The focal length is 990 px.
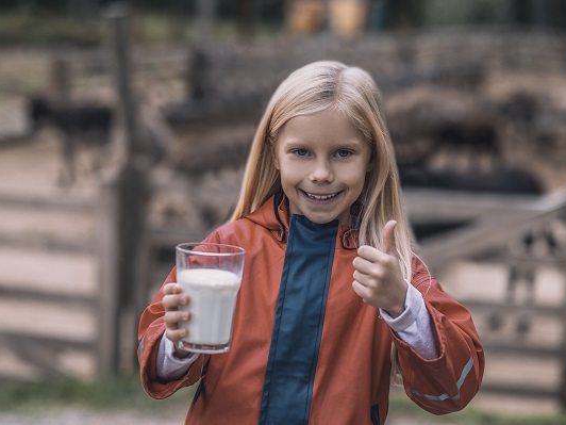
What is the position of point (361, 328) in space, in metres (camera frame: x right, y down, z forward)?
(0.15, 0.22, 1.92)

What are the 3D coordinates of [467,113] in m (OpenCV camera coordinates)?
(3.11, -1.67, 16.73)

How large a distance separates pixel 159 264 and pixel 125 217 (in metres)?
0.48

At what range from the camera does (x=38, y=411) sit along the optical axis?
595 cm

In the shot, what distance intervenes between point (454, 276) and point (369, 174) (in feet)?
27.6

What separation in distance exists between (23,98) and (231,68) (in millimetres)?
5846

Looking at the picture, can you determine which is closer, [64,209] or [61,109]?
[64,209]

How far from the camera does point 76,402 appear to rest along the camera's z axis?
20.2 feet

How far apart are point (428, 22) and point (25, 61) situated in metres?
28.5

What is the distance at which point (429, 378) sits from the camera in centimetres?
183

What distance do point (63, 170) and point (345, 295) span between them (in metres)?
15.3

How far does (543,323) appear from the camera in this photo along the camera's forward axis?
29.9ft

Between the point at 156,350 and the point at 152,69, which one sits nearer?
the point at 156,350

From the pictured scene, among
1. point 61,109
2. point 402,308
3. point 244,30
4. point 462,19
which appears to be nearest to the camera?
point 402,308

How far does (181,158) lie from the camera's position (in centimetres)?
1037

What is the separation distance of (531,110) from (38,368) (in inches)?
647

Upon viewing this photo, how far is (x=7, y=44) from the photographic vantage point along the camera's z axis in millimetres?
34938

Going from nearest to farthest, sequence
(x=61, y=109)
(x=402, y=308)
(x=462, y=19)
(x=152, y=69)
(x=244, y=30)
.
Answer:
(x=402, y=308), (x=61, y=109), (x=152, y=69), (x=244, y=30), (x=462, y=19)

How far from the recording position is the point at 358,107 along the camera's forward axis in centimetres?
195

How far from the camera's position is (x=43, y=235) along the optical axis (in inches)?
468

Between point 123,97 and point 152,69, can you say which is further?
point 152,69

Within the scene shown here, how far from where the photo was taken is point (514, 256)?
6.45 metres

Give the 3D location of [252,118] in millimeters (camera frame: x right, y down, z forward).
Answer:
(-472, -1458, 15477)
